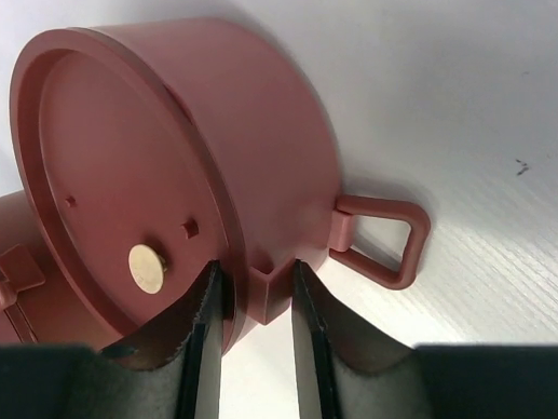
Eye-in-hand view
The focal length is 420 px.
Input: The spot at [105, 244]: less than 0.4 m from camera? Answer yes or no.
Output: yes
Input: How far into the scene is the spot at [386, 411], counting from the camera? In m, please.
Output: The depth is 0.046 m.
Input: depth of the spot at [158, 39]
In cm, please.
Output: Roughly 13.6 cm.
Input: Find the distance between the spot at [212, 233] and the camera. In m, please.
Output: 0.141 m or so.
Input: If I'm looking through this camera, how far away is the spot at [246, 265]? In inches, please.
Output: It's roughly 5.1 in from the lens.
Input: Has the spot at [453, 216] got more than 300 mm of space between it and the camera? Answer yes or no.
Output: no
